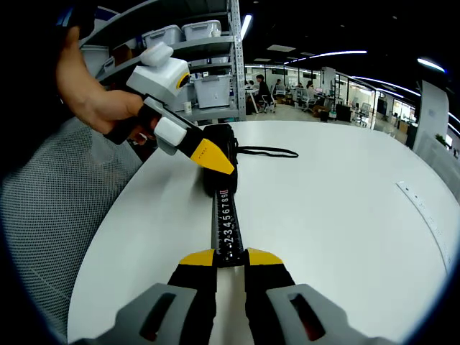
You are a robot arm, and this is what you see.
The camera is 0.141 meters above the table.
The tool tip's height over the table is 0.018 meters.
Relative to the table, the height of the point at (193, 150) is 0.072 meters.
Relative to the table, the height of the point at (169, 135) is 0.093 meters.
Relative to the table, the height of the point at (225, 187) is 0.019 meters.
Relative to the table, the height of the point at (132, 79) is 0.176 meters.
